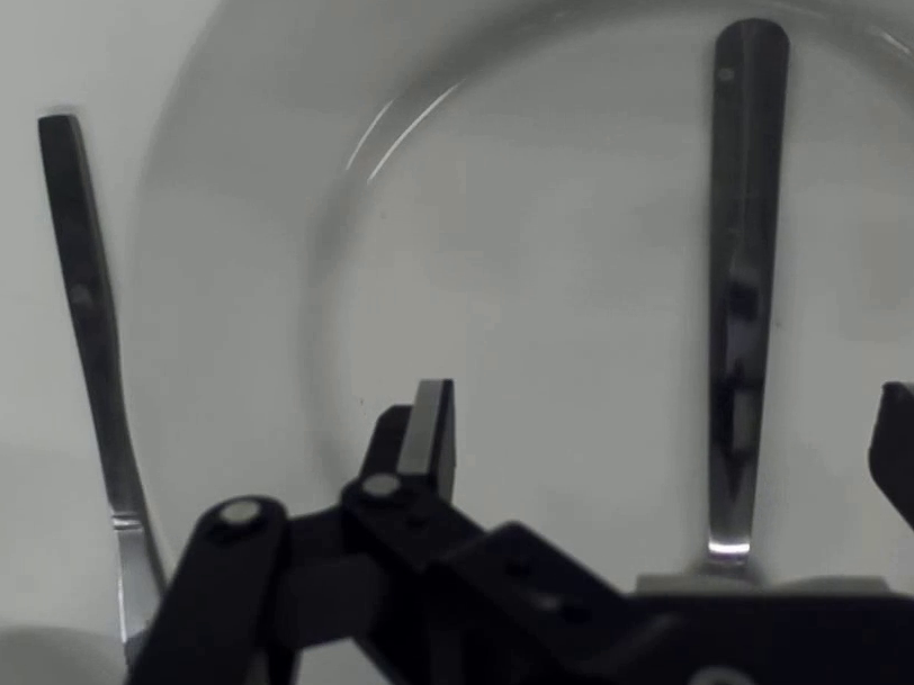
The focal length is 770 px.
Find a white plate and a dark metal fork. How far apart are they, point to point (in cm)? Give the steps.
White plate: pixel (521, 191), depth: about 19.0 cm
Dark metal fork: pixel (747, 223), depth: about 18.3 cm
Gap across the image: about 5.4 cm
Depth gap = 19.0 - 18.3 = 0.7 cm
Straight-line distance = sqrt(gap across the image^2 + depth gap^2) = sqrt(5.4^2 + 0.7^2) = 5.4 cm
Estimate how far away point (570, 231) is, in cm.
19.0
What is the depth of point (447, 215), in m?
0.19
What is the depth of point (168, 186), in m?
0.19
